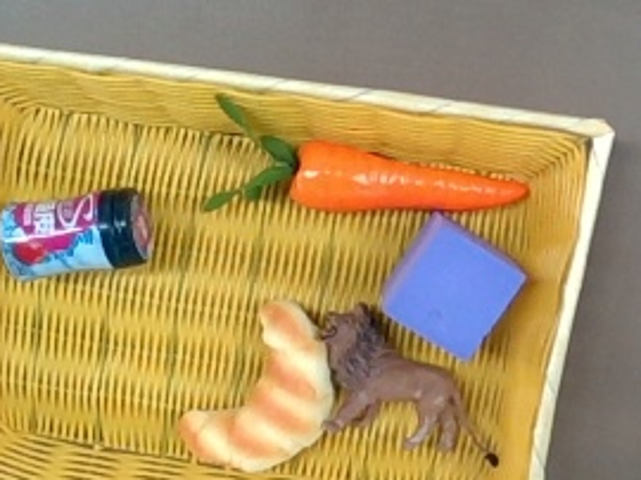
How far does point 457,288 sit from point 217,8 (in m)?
0.228

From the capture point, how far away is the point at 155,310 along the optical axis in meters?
0.604

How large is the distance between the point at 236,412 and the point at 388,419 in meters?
0.097

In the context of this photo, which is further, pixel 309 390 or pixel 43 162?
pixel 43 162

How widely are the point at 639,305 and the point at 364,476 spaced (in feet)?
0.693

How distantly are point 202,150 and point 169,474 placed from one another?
0.693ft

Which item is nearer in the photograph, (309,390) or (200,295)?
(309,390)

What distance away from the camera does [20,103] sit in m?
0.588

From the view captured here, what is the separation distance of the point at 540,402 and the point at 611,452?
0.095m

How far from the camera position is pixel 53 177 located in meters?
0.598

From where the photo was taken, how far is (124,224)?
1.806 feet

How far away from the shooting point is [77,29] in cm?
59.0

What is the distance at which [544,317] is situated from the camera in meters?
0.531

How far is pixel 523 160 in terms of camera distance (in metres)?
0.545

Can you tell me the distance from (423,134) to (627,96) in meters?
0.134

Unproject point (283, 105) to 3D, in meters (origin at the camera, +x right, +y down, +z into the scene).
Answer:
(-0.020, -0.075, 0.524)

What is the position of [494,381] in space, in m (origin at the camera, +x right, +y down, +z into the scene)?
(0.112, 0.090, 0.577)

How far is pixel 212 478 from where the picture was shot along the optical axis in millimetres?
607

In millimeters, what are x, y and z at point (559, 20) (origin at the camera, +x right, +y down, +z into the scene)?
(146, -134, 554)

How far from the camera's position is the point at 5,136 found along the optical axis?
0.592 m
